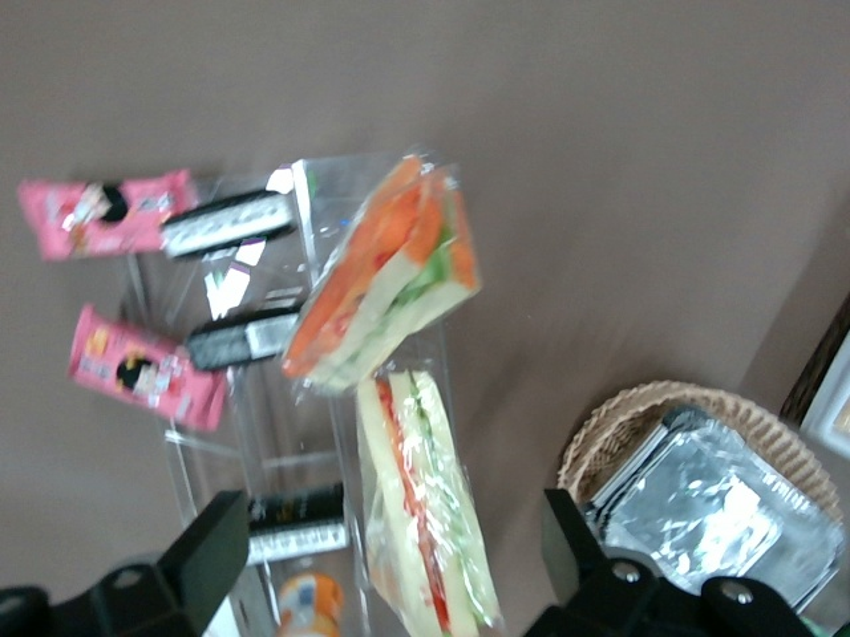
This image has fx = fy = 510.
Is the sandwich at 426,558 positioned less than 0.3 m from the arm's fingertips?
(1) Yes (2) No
(1)
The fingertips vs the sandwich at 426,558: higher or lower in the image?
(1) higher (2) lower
(1)
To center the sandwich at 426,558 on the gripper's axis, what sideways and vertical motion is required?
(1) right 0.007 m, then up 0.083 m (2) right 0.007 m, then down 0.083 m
(2)
